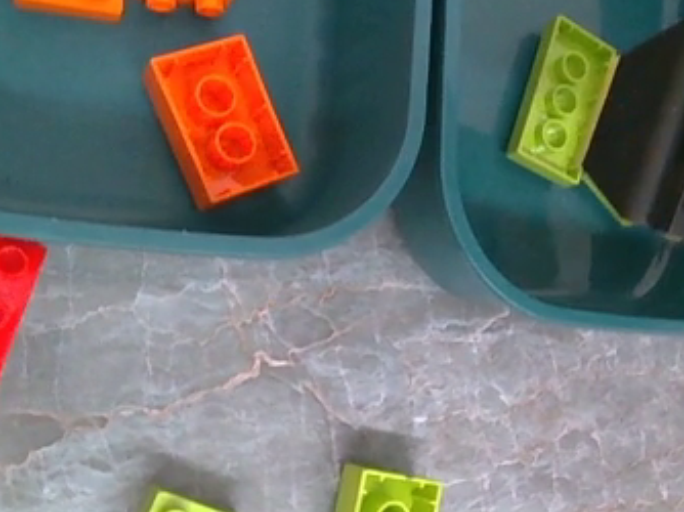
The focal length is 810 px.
Prompt: Were the orange lego at column 218, row 117 swapped with the long green brick at column 574, row 70, would the orange lego at column 218, row 117 move toward the left side of the frame? Return JSON.
Response: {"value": "no"}

Prompt: Going left to right through the image, is the orange lego at column 218, row 117 the first of the long green brick at column 574, row 70 and the orange lego at column 218, row 117 you would count? Return JSON.
Response: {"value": "yes"}

